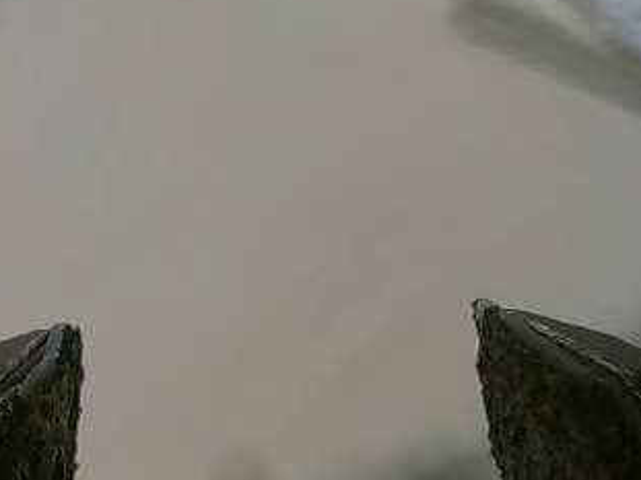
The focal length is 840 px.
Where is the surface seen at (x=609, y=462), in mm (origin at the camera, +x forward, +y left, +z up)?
(77, -25, -20)

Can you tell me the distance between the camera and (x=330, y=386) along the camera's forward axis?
0.910ft

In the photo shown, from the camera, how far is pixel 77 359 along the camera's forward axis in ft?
0.342

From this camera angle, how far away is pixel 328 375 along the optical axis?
278 mm

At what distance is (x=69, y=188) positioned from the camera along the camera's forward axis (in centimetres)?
33.2

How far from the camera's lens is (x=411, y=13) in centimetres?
32.4

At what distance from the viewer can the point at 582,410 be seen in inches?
3.23

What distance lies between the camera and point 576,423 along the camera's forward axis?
0.084 meters

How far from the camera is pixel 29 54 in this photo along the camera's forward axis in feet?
1.206

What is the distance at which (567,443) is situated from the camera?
85mm

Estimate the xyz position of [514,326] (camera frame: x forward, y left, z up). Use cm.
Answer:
(10.1, -2.2, -1.0)

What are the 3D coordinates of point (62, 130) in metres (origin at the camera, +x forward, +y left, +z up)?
(0.345, 0.108, 0.046)
